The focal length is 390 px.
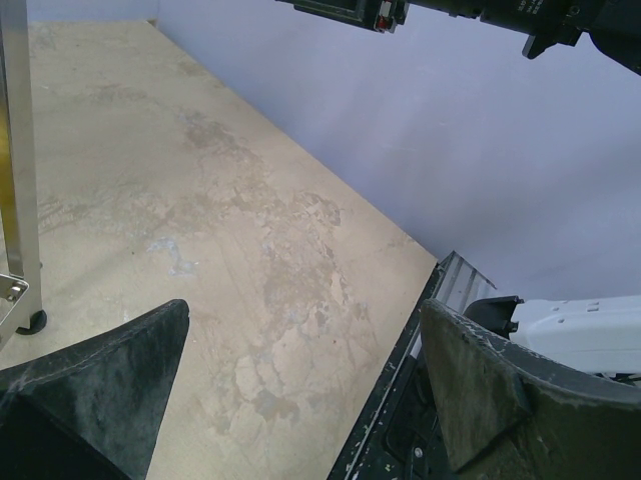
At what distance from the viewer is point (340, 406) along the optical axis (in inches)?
16.02

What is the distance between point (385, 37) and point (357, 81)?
0.079 metres

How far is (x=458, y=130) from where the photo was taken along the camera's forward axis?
60.0 cm

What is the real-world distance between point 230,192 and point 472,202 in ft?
1.266

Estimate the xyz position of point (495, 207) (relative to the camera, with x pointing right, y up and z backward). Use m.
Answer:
(0.274, 0.058, -0.626)

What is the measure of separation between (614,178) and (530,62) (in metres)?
0.197

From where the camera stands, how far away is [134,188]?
1.517 ft

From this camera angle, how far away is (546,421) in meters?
0.067

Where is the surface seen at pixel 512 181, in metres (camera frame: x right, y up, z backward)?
(0.287, 0.095, -0.596)

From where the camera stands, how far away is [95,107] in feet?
1.702

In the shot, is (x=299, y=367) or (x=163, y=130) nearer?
(x=299, y=367)

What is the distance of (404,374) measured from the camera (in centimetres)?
47.0

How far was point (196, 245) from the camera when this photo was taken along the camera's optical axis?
45.2 centimetres

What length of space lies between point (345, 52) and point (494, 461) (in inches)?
25.42

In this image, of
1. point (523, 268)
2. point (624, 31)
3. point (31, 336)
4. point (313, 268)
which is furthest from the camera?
point (523, 268)

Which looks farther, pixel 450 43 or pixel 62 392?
pixel 450 43

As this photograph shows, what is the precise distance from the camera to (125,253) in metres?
0.402
